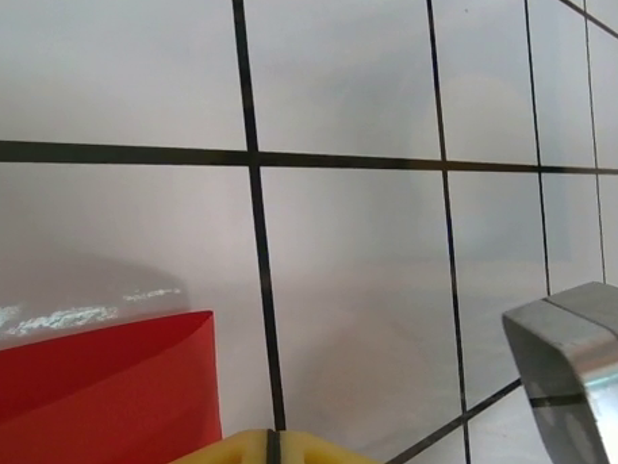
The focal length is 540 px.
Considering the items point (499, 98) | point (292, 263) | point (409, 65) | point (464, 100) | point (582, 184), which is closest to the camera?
point (292, 263)

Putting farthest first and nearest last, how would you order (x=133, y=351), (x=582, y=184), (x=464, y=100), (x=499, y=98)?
(x=582, y=184)
(x=499, y=98)
(x=464, y=100)
(x=133, y=351)

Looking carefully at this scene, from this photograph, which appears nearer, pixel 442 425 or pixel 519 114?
pixel 442 425

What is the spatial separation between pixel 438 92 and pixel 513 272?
0.311 ft

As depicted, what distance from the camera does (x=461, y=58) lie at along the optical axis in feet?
0.758

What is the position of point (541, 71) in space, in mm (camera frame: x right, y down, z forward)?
(123, -85, 298)

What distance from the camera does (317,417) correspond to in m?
0.151

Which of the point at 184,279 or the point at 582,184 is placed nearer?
the point at 184,279

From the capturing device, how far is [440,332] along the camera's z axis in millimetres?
204

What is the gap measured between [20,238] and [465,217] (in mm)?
175

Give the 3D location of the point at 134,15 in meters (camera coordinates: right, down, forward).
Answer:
(-0.038, -0.047, 0.117)

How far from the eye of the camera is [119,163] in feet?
0.366

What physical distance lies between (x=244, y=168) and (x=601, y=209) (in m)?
0.309

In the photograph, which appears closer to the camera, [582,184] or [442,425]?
[442,425]

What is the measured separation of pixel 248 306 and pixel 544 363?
6.8 cm

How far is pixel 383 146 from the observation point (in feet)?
0.604

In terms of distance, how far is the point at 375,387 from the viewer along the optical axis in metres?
0.172

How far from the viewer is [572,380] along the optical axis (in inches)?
3.84

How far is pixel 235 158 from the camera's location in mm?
135

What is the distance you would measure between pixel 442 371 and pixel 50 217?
0.155m

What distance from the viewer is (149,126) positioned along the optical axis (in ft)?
0.386

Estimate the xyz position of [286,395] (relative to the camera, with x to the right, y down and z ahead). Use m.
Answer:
(-0.006, 0.044, 0.142)

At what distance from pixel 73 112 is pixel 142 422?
64 millimetres
